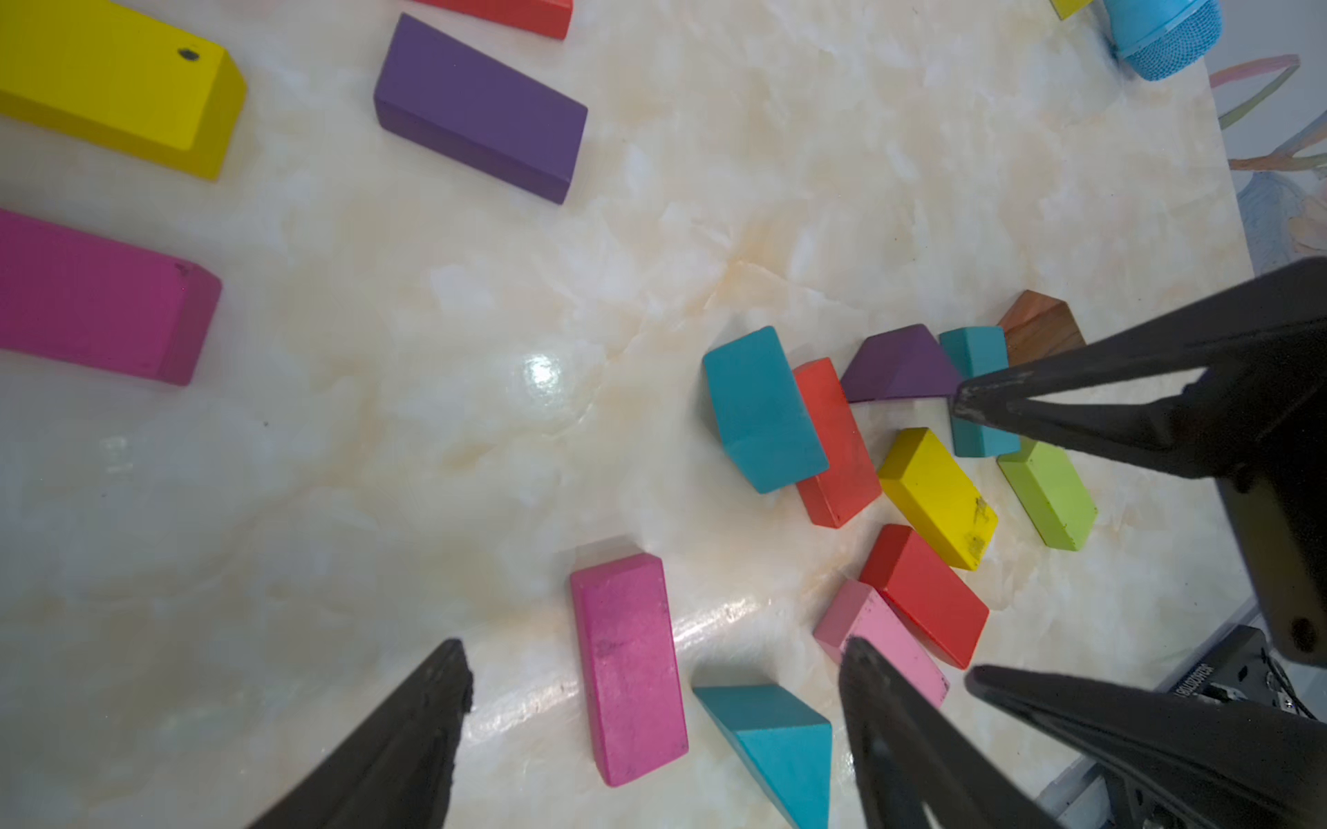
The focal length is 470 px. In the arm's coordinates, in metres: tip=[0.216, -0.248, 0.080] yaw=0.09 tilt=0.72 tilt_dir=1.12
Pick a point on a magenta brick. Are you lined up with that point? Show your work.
Magenta brick: at (628, 668)
Going straight down, the gripper lands at: (585, 599)
Gap right in the picture ≈ 0.014 m
Gap up in the picture ≈ -0.020 m
Picture right, in the arm's axes = (cos(yaw), sin(yaw)) = (cos(0.09), sin(0.09)) = (0.996, 0.090)
Picture up, in the arm's axes = (-sin(yaw), cos(yaw)) = (-0.090, 0.996)
Move = gap right × picture right + gap up × picture up = 0.014 × (0.996, 0.090) + (-0.020) × (-0.090, 0.996) = (0.016, -0.019) m
Goal = tip + move = (0.216, -0.248) + (0.016, -0.019) = (0.232, -0.267) m
Distance to move = √(0.016² + (-0.019)²) = 0.025 m
Lined up (within 0.02 m)? 0.025 ≥ 0.02, so no
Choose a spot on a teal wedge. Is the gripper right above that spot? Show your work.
Teal wedge: at (775, 740)
Going straight down, the gripper lands at: (585, 599)
Gap right in the picture ≈ 0.057 m
Gap up in the picture ≈ -0.042 m
Picture right, in the arm's axes = (cos(yaw), sin(yaw)) = (cos(0.09), sin(0.09)) = (0.996, 0.090)
Picture up, in the arm's axes = (-sin(yaw), cos(yaw)) = (-0.090, 0.996)
Move = gap right × picture right + gap up × picture up = 0.057 × (0.996, 0.090) + (-0.042) × (-0.090, 0.996) = (0.061, -0.037) m
Goal = tip + move = (0.216, -0.248) + (0.061, -0.037) = (0.277, -0.285) m
Distance to move = √(0.061² + (-0.037)²) = 0.071 m
Lined up (within 0.02 m)? 0.071 ≥ 0.02, so no
